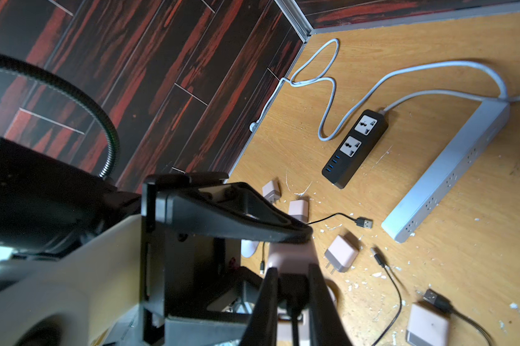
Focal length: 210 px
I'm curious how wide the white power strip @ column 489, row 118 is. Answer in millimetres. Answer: 44 mm.
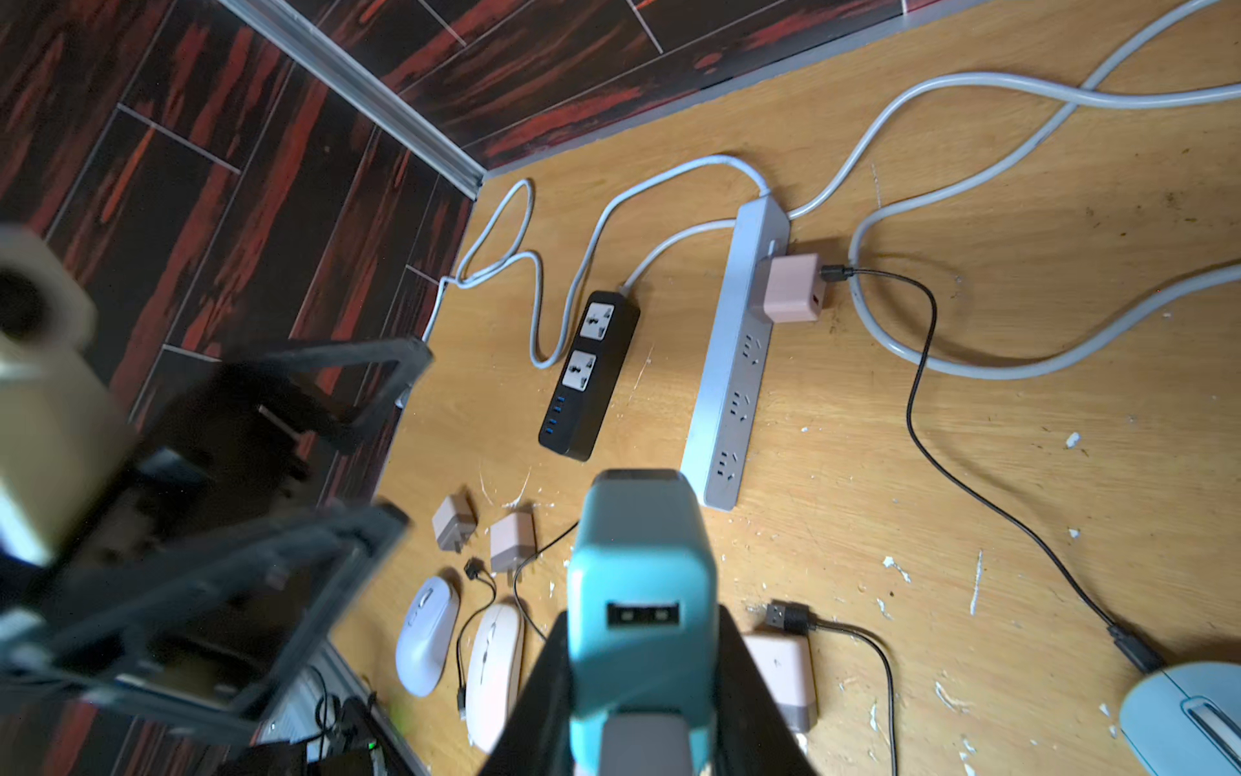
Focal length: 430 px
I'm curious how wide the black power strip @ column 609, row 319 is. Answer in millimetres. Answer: 56 mm.
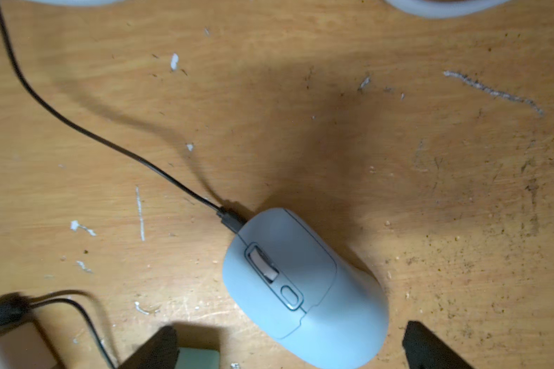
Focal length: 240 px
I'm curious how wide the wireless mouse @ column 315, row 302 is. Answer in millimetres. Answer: 53 mm.
